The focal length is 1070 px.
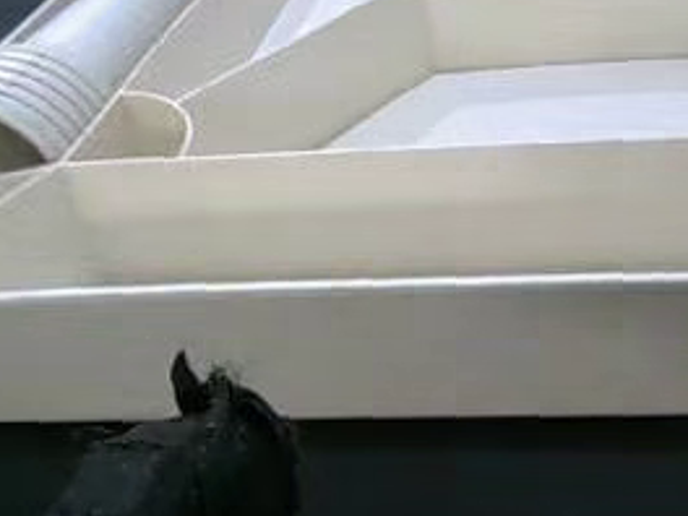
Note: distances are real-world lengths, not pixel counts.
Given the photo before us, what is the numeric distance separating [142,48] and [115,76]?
20mm

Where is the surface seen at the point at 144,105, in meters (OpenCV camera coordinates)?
(-0.047, -0.037, 0.275)

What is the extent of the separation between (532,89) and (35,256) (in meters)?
0.138

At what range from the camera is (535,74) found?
0.305m

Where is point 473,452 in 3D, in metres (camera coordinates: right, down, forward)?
(0.024, 0.037, 0.199)

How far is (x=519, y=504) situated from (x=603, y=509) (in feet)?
0.049

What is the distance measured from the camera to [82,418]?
0.715ft

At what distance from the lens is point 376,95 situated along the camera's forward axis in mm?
303

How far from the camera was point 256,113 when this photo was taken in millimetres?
281

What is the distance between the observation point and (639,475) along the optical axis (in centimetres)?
18.4

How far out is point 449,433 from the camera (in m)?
0.203

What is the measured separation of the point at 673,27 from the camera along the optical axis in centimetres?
29.2

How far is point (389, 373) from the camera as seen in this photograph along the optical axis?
0.626 ft

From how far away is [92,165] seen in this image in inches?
9.47

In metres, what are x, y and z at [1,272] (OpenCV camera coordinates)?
(-0.069, 0.003, 0.237)
